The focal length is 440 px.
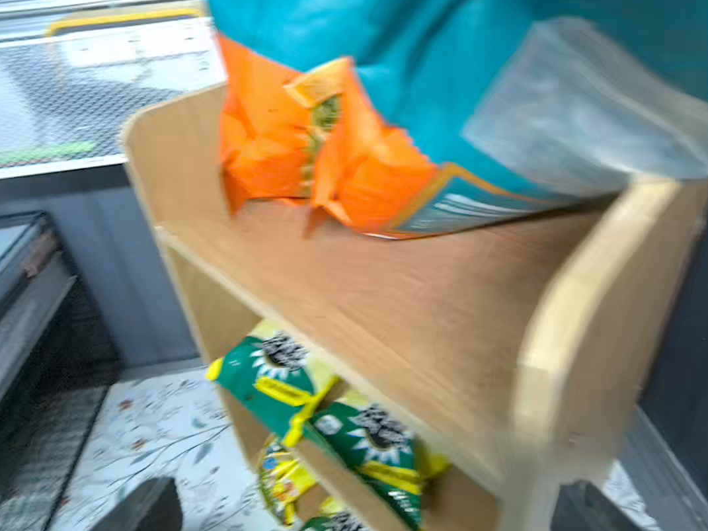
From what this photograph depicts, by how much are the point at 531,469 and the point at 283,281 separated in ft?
0.56

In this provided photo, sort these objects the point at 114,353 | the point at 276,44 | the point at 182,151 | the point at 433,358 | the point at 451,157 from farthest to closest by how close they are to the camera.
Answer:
the point at 114,353 → the point at 182,151 → the point at 276,44 → the point at 433,358 → the point at 451,157

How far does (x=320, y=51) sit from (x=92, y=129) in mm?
270

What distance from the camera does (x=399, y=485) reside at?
29.1cm

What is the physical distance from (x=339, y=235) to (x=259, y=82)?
0.339 feet

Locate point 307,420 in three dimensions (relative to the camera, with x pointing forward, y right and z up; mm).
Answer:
(349, -36, -111)

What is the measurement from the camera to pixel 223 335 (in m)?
0.42

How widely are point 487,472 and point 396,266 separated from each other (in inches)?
5.02

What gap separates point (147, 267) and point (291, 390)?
0.34m

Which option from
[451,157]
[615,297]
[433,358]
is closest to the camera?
[615,297]

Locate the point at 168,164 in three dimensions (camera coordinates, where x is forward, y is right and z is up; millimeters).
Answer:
(335, -138, 71)

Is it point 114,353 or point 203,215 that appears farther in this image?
point 114,353

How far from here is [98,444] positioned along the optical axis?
1.948ft

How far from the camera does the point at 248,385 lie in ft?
1.29

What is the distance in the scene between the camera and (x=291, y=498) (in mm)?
458

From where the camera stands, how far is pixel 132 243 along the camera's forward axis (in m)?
0.59

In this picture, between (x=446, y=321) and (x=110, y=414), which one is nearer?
(x=446, y=321)

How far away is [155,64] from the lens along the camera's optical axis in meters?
0.40

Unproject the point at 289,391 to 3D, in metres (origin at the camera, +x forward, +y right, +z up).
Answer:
(0.376, -0.054, -0.097)

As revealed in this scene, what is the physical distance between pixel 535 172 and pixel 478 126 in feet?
0.10

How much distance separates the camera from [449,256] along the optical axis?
0.899 feet

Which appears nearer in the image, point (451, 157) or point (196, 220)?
point (451, 157)

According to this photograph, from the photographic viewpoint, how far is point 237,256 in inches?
11.79
